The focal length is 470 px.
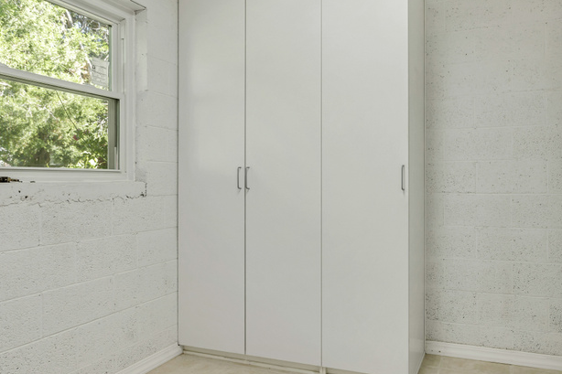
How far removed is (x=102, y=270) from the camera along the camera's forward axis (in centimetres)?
242

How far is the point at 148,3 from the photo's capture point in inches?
106

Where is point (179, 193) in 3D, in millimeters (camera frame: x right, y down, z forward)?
(-600, 39, 2901)

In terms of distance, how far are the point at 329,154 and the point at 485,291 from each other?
49.5 inches

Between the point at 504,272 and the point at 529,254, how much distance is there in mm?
172

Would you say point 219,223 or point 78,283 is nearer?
point 78,283

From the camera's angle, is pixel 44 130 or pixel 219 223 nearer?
pixel 44 130

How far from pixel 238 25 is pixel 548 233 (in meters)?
2.13

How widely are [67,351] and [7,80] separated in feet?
4.06

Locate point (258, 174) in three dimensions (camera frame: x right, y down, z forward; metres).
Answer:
(-0.12, -0.07, 2.65)

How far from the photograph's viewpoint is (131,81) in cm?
268

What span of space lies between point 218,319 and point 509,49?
2319 millimetres

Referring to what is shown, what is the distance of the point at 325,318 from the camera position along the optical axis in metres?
2.48

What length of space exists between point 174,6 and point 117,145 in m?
0.92

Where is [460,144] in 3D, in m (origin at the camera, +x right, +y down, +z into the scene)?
(1.08, -0.25, 2.70)

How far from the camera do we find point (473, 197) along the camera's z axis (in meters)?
2.67

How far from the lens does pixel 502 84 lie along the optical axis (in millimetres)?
2601

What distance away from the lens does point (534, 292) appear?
2.53m

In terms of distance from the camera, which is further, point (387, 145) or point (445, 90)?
point (445, 90)

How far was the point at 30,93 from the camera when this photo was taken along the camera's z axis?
2245 mm

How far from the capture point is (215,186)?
278 cm
